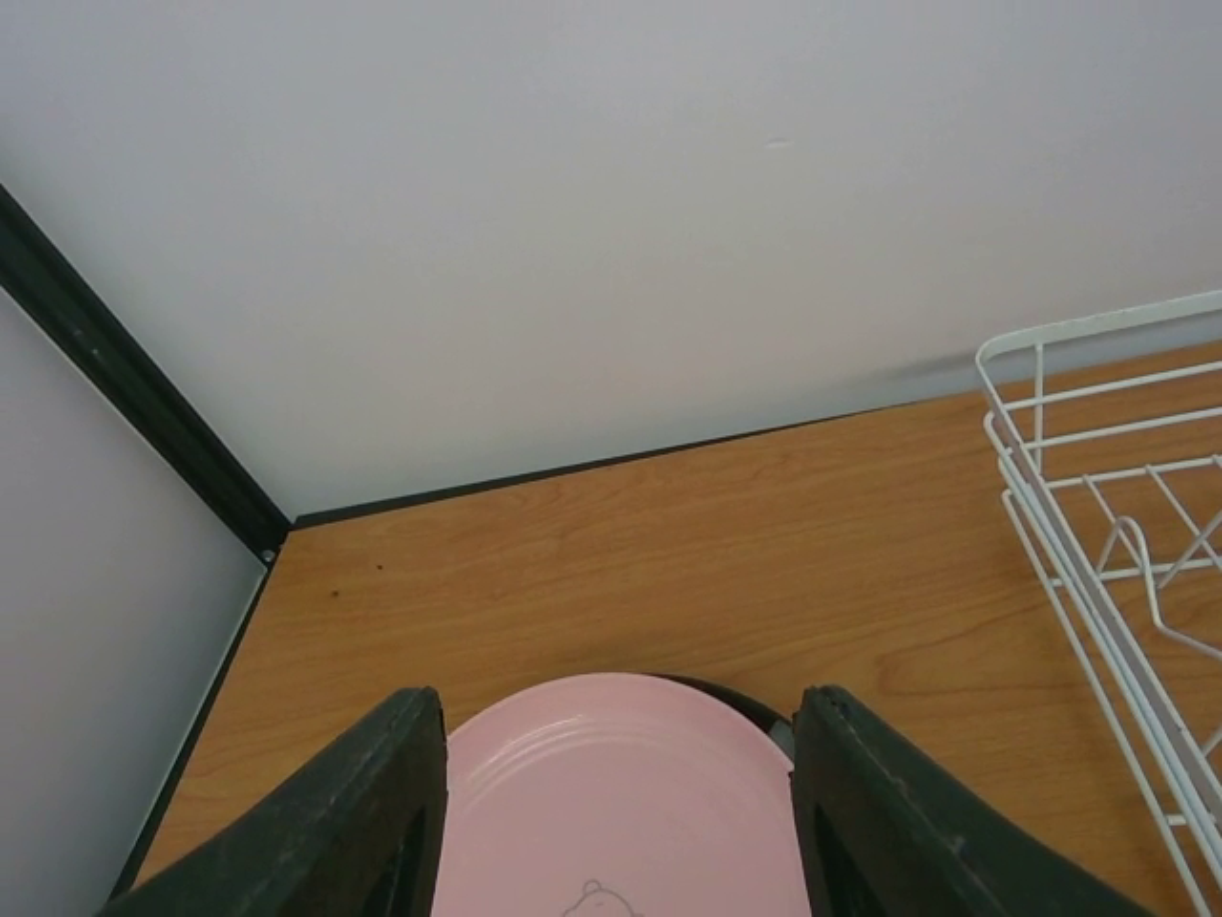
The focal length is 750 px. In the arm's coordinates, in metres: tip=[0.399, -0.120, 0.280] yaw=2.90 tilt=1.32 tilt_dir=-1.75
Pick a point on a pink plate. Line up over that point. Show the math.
Pink plate: pixel (611, 803)
Where the gripper would land: below the picture
Gap right in the picture: about -0.058 m
Gap up in the picture: about 0.098 m
Picture right, in the arm's axes = (cos(yaw), sin(yaw)) = (cos(2.90), sin(2.90)) = (-0.971, 0.239)
Picture up, in the arm's axes = (-sin(yaw), cos(yaw)) = (-0.239, -0.971)
Move = gap right * picture right + gap up * picture up = -0.058 * (-0.971, 0.239) + 0.098 * (-0.239, -0.971) = (0.033, -0.109) m
Goal = tip + move = (0.399, -0.120) + (0.033, -0.109) = (0.432, -0.229) m
Length of the move = sqrt(0.033^2 + (-0.109)^2) = 0.114 m
Lined up before the move (within 0.02 m)? 0.114 >= 0.02, so no
